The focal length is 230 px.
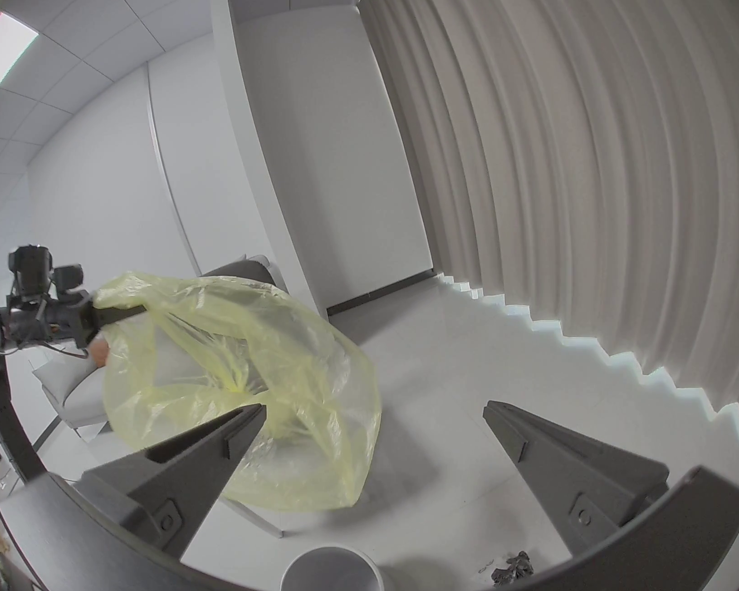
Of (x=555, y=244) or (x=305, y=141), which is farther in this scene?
(x=305, y=141)

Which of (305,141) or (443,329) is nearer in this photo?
(443,329)

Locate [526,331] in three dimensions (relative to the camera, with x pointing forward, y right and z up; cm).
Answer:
(115.0, 86.9, -20.2)

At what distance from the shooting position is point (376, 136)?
5.857 feet

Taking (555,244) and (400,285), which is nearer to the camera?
(555,244)

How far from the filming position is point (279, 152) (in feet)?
5.412

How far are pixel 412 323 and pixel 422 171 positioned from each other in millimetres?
1221

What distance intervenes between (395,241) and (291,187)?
1008 mm

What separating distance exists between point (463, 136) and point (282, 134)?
1390mm

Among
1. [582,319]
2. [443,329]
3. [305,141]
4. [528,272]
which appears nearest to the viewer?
[582,319]

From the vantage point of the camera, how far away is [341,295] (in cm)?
210.0

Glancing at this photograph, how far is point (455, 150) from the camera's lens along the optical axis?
1.305 meters

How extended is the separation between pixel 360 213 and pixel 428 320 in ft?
3.460

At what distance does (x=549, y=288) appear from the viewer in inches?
40.86

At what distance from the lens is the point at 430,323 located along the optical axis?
1.549 metres

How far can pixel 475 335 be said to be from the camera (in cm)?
127.6

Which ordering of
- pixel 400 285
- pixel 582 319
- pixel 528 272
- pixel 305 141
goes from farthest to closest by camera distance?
1. pixel 400 285
2. pixel 305 141
3. pixel 528 272
4. pixel 582 319

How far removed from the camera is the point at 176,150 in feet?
4.498

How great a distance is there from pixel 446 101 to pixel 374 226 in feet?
3.671

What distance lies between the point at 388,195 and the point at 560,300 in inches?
60.76

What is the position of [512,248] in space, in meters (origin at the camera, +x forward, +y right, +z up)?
(1.204, 0.820, 0.266)

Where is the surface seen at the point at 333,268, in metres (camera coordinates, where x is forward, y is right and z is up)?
(2.012, -0.314, 0.231)

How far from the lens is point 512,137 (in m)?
0.895
